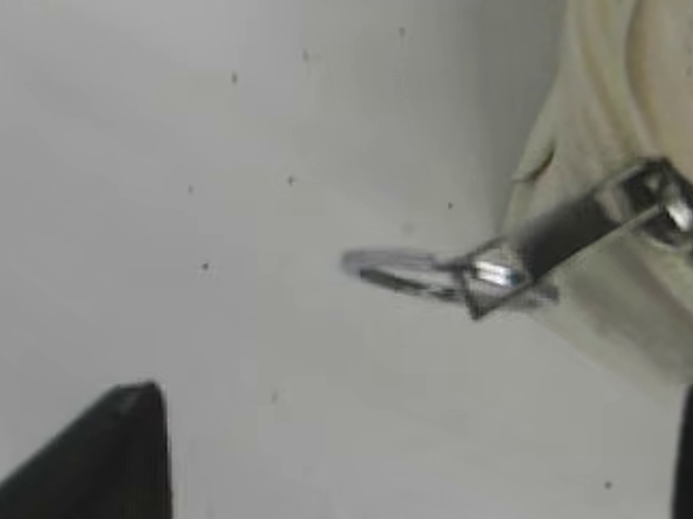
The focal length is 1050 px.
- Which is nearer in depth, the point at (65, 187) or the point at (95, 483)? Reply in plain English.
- The nearer to the camera, of the point at (65, 187) and the point at (95, 483), is the point at (95, 483).
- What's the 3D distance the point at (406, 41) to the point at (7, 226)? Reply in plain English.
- The estimated distance from the point at (7, 226) to the point at (406, 41) is 10.9 centimeters.
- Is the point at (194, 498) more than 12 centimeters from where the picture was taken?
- Yes.
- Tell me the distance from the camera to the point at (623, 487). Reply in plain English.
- The point at (623, 487) lies at roughly 24.6 centimeters from the camera.
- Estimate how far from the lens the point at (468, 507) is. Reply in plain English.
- Along the camera's viewing axis, the point at (468, 507) is 24.8 centimeters out.
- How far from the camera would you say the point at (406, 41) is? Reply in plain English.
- In camera coordinates, the point at (406, 41) has a depth of 26.5 centimeters.
